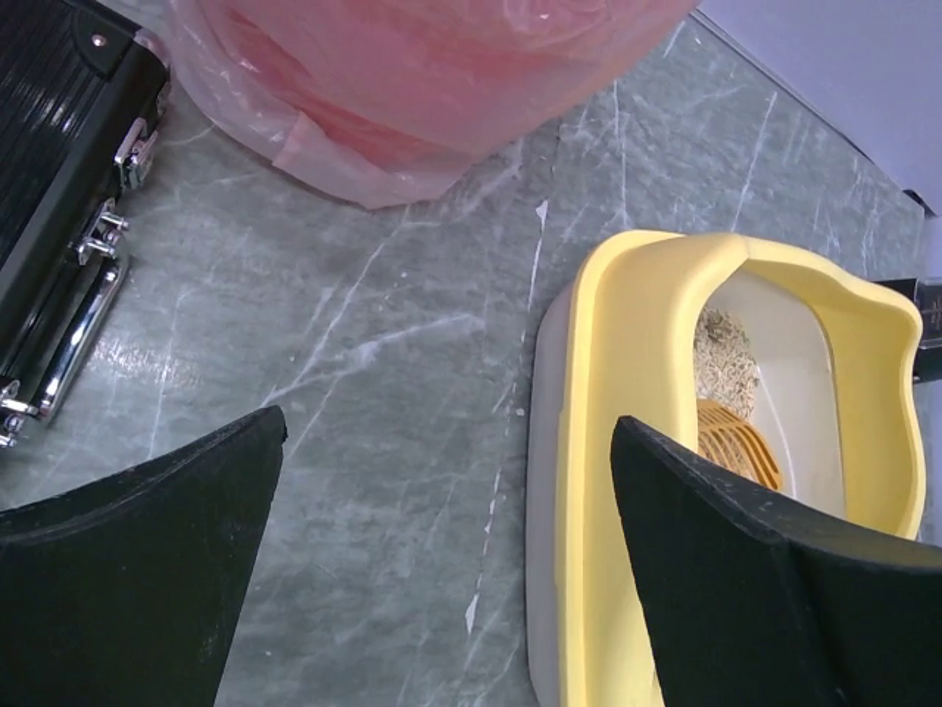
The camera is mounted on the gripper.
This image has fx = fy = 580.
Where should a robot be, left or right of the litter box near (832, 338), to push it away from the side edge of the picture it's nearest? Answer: right
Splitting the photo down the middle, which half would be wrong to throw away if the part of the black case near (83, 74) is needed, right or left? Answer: left
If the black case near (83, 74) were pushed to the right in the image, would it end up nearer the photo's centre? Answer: yes
